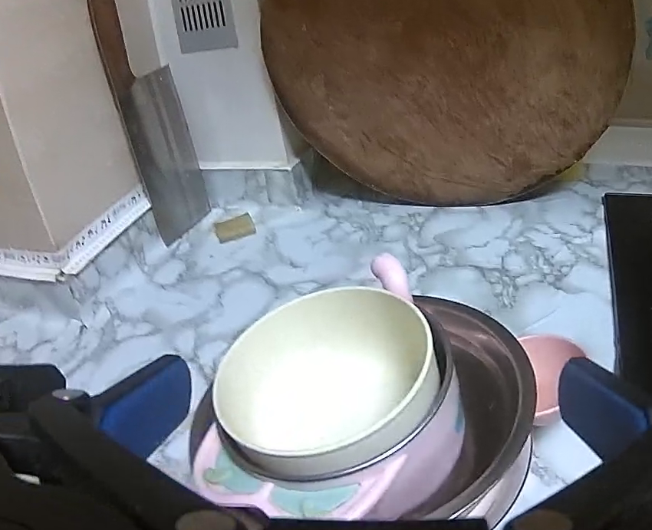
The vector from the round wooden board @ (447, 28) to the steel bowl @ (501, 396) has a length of 38.3 cm.
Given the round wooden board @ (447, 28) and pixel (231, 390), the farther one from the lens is the round wooden board @ (447, 28).
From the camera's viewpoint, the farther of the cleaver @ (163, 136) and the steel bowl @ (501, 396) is the cleaver.
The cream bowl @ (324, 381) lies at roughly 31.0 cm from the camera.
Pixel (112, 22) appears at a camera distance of 53.8 cm.
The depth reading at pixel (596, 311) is 44.9 cm.
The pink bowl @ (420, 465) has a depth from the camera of 23.9 cm.
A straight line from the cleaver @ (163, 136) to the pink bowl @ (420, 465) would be 52.3 cm long.
